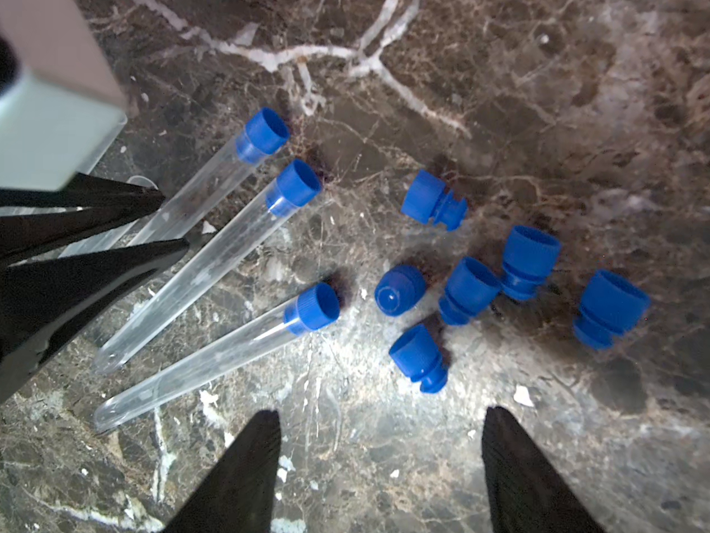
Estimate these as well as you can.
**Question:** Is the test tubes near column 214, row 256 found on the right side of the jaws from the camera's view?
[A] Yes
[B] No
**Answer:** B

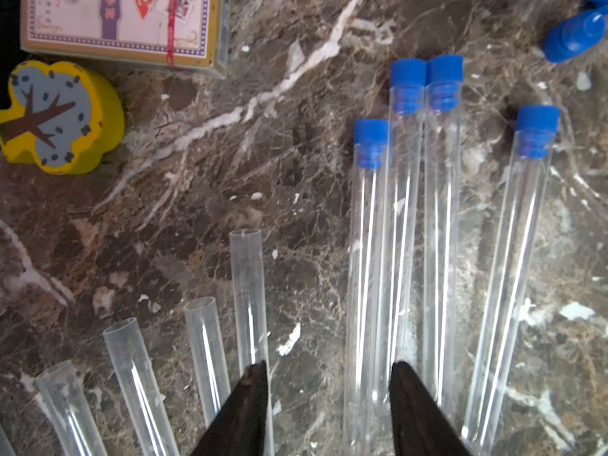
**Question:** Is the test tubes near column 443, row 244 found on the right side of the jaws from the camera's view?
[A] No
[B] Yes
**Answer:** B

